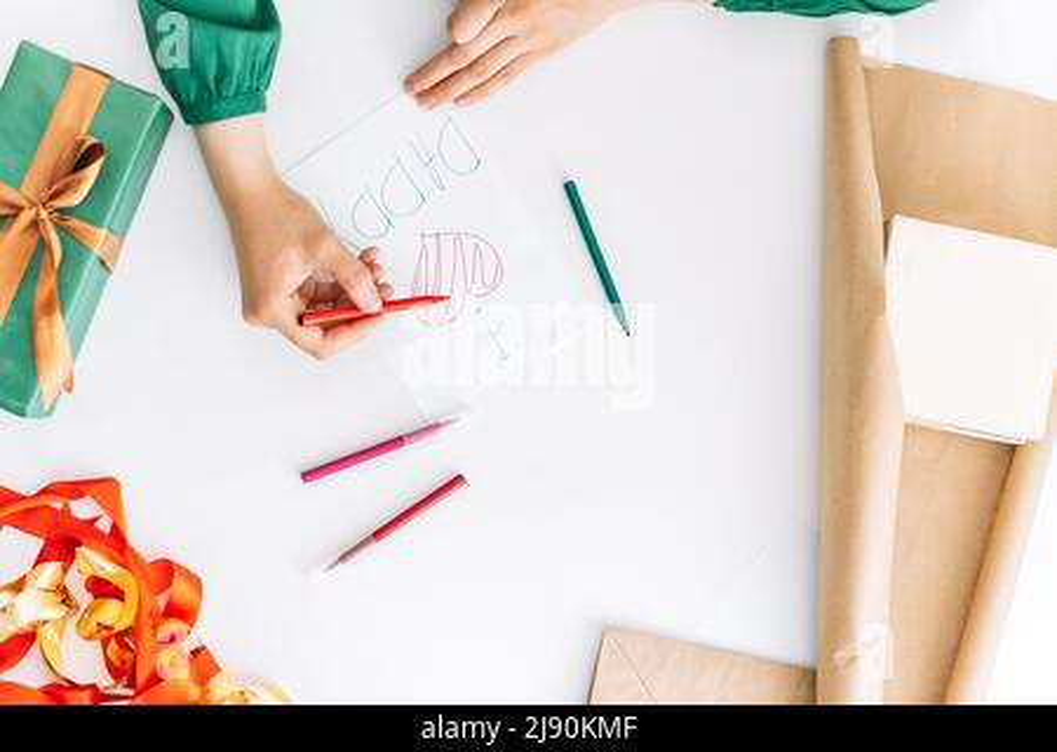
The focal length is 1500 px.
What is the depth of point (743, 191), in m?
1.28
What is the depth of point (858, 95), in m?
1.26
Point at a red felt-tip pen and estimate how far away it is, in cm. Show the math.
Location: (365, 313)
Opposite edges: (299, 320), (449, 299)
Apparent span = sqrt((449 - 299)^2 + (320 - 299)^2) = 151 px
Physical span: about 12.5 cm
Distance = focal length * physical span / apparent span = 1500 * 12.5 / 151 = 124.2 cm
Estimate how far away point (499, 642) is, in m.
1.27
